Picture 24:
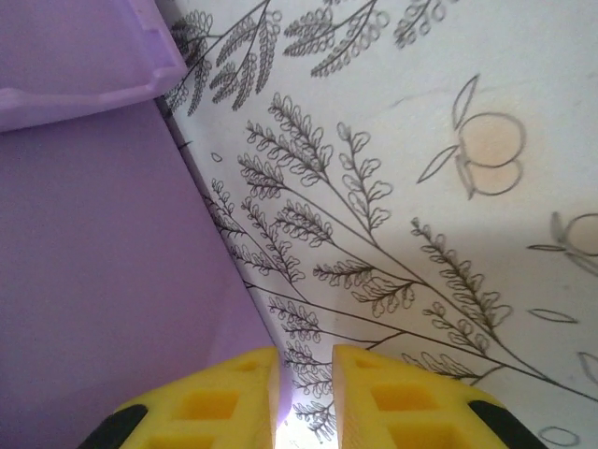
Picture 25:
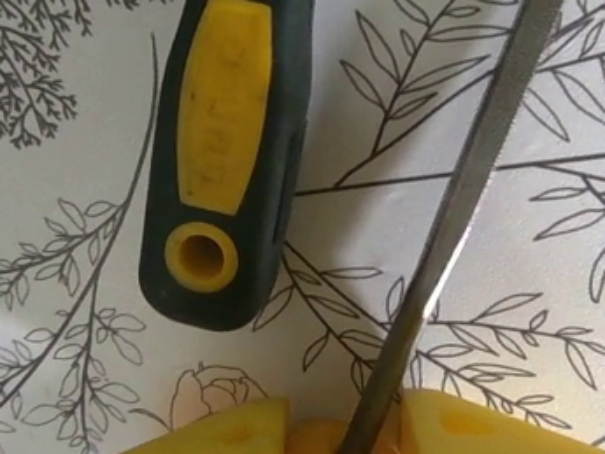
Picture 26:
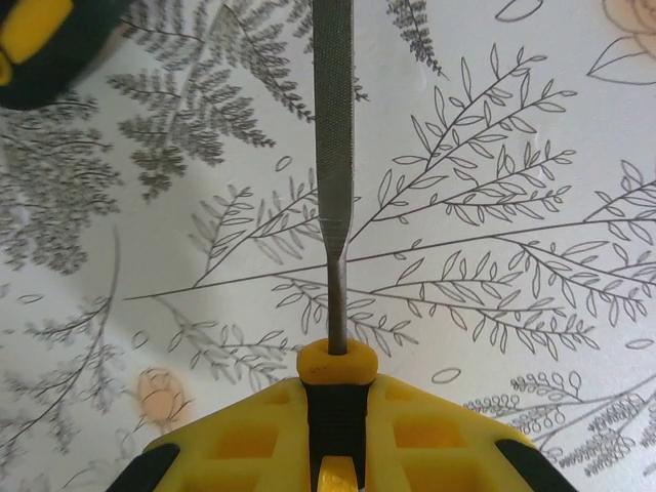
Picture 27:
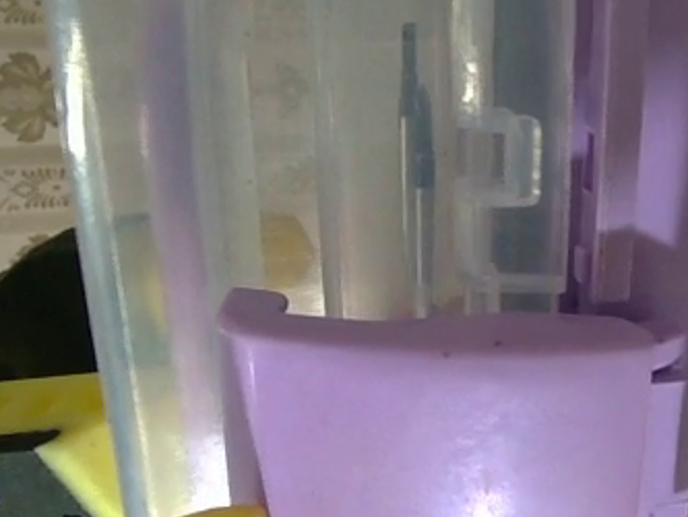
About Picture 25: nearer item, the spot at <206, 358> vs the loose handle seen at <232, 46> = loose handle seen at <232, 46>
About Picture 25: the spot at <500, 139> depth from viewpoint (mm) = 78
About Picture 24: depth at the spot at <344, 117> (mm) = 72
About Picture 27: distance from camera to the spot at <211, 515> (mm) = 89
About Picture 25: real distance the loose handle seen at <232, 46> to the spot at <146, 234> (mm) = 24
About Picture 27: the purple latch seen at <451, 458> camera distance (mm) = 86
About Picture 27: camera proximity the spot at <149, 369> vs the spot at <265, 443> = spot at <265, 443>
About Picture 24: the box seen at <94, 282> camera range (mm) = 69
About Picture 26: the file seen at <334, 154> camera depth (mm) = 77
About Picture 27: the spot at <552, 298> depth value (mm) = 95
